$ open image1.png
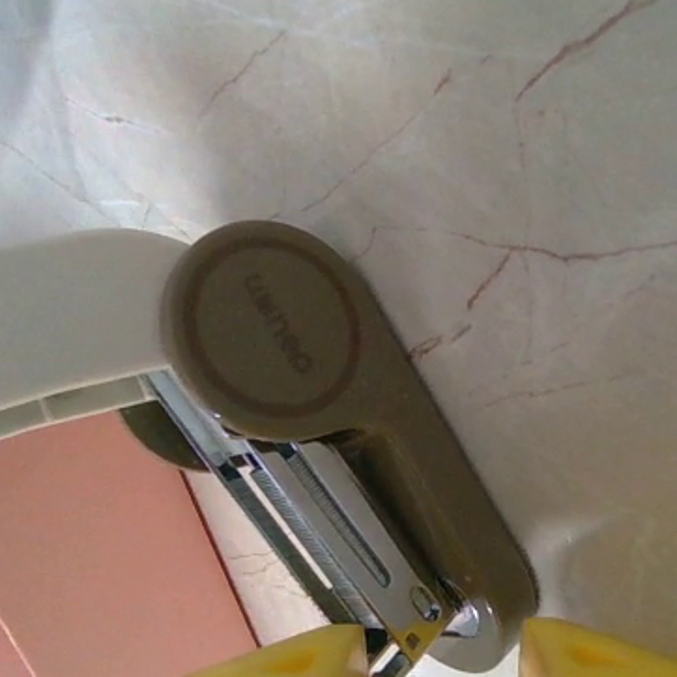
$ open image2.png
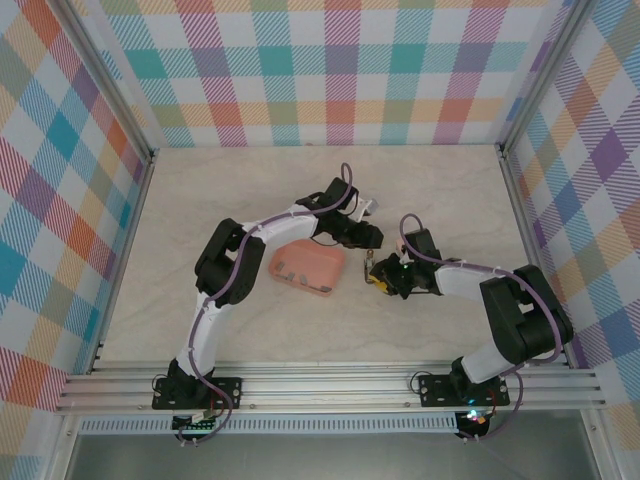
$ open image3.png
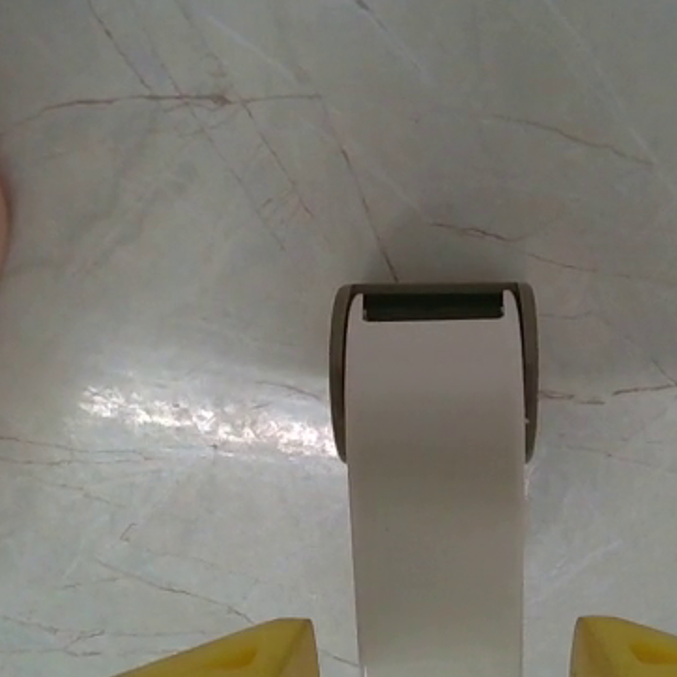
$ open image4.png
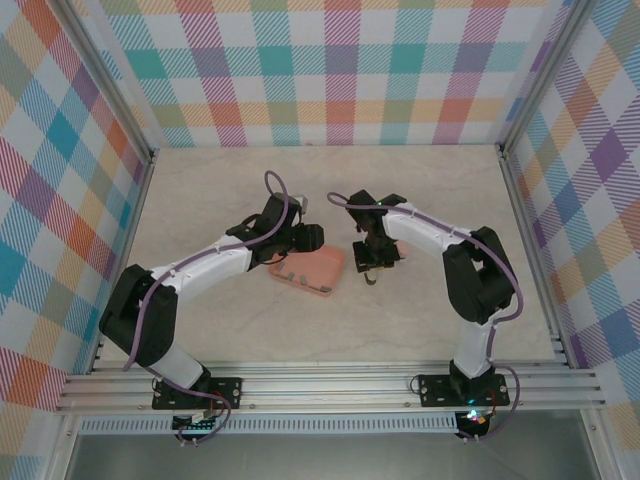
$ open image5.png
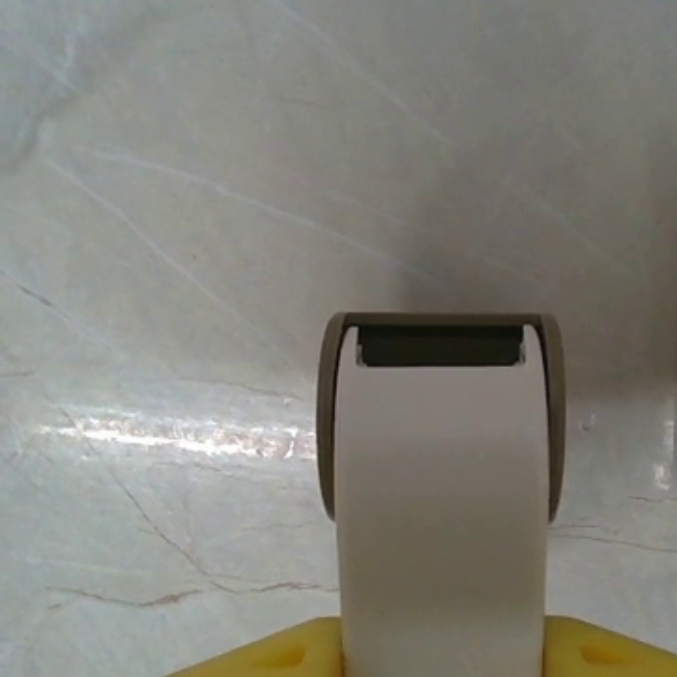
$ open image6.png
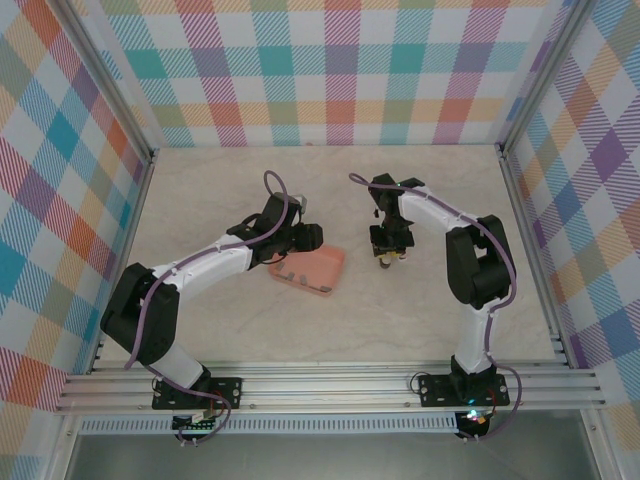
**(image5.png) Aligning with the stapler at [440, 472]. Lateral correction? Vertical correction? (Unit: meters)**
left: 0.000; up: 0.031

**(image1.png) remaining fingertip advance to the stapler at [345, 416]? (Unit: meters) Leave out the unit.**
0.006

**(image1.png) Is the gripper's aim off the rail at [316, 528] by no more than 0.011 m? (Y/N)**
N

